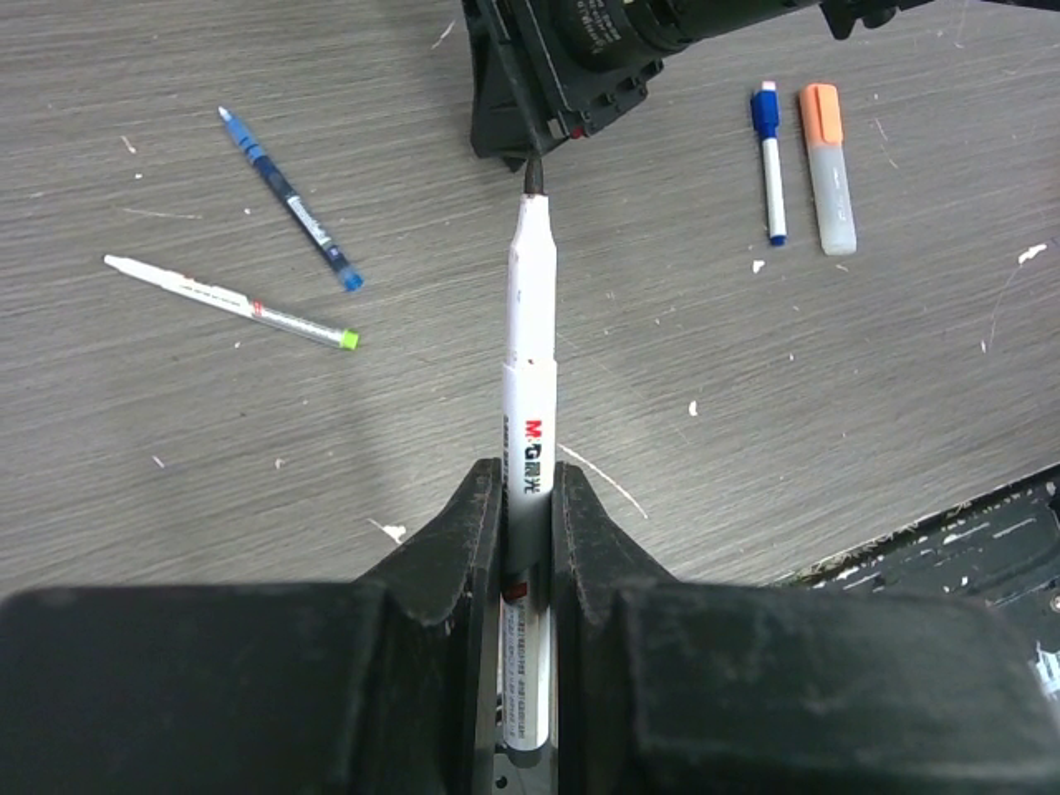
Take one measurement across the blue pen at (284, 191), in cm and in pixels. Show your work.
Physical size ≈ 12.2 cm
Edges: (220, 106), (357, 288)
Size in the image = √((357 − 220)² + (288 − 106)²) = 228 px
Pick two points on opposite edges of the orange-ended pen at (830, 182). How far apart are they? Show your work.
Physical size ≈ 11.5 cm
Edges: (817, 85), (841, 254)
Size in the image = √((841 − 817)² + (254 − 85)²) = 171 px
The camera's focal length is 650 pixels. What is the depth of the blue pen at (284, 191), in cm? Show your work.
Distance = focal length × physical size / size in the image = 650 × 12.2 / 228 = 34.8 cm
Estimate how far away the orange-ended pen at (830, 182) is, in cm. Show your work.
Distance = focal length × physical size / size in the image = 650 × 11.5 / 171 = 43.7 cm
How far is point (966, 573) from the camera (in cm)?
42.8
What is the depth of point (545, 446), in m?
0.12
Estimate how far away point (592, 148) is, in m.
0.40
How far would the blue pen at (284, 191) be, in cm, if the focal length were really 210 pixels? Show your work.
Distance = focal length × physical size / size in the image = 210 × 12.2 / 228 = 11.2 cm
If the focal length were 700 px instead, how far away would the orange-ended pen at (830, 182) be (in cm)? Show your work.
Distance = focal length × physical size / size in the image = 700 × 11.5 / 171 = 47.1 cm
